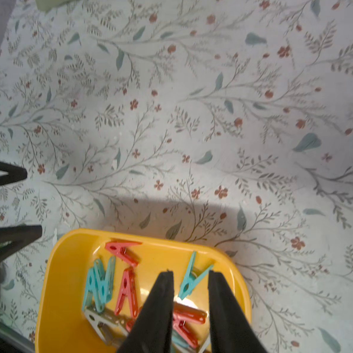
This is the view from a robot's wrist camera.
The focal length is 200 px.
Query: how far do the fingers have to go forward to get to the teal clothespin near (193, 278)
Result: 107 millimeters.
